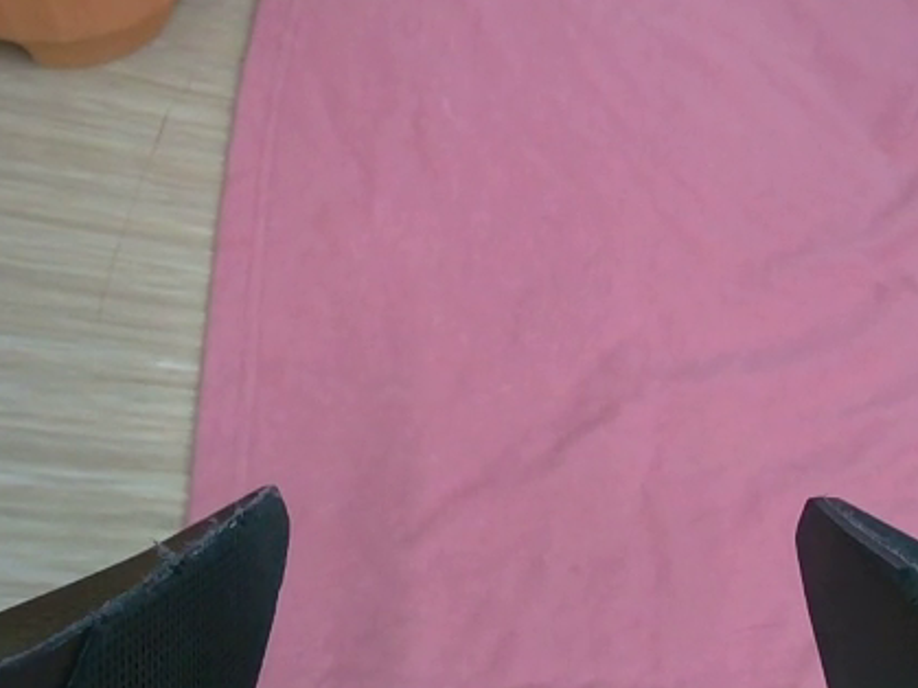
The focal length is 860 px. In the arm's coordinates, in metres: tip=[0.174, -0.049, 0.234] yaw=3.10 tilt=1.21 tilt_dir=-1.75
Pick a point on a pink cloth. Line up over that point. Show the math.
Pink cloth: at (647, 224)
Going straight down, the gripper lands at: (363, 614)
Gap right in the picture ≈ 0.132 m
Gap up in the picture ≈ 0.203 m
Picture right, in the arm's axes = (cos(yaw), sin(yaw)) = (cos(3.10), sin(3.10)) = (-0.999, 0.042)
Picture up, in the arm's axes = (-sin(yaw), cos(yaw)) = (-0.042, -0.999)
Move = gap right × picture right + gap up × picture up = 0.132 × (-0.999, 0.042) + 0.203 × (-0.042, -0.999) = (-0.140, -0.197) m
Goal = tip + move = (0.174, -0.049) + (-0.140, -0.197) = (0.034, -0.246) m
Distance to move = √((-0.140)² + (-0.197)²) = 0.242 m
Lined up already (within 0.02 m)? 0.242 ≥ 0.02, so no
